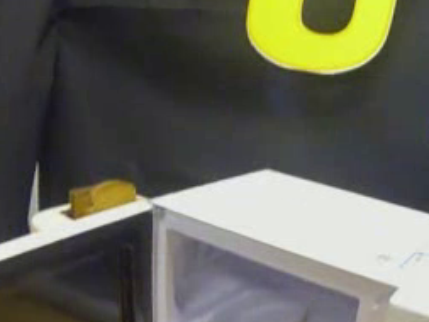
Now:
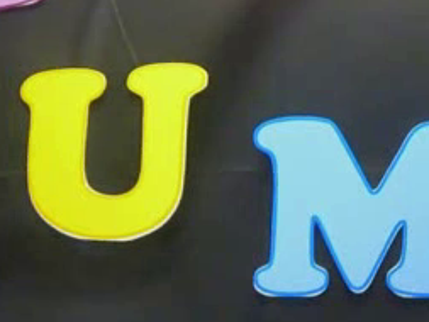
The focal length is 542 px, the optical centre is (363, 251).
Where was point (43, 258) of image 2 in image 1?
[242, 85]
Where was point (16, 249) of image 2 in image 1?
[220, 74]
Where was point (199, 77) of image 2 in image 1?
out of view
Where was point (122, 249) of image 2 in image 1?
[321, 83]
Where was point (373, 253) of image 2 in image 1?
out of view
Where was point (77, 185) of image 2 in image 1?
[291, 23]
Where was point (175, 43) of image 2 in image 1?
out of view
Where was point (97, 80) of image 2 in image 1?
out of view
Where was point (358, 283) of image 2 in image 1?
out of view
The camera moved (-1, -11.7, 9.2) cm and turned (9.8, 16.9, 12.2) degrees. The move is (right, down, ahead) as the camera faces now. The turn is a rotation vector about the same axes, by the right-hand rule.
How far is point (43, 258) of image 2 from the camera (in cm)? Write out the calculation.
Match in image 1: (242, 85)
Lens distortion: too large to triangulate
Estimated depth ≈ 79.3 cm
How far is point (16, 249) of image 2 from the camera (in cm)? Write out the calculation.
Match in image 1: (220, 74)
Lens distortion: too large to triangulate
Estimated depth ≈ 79.0 cm
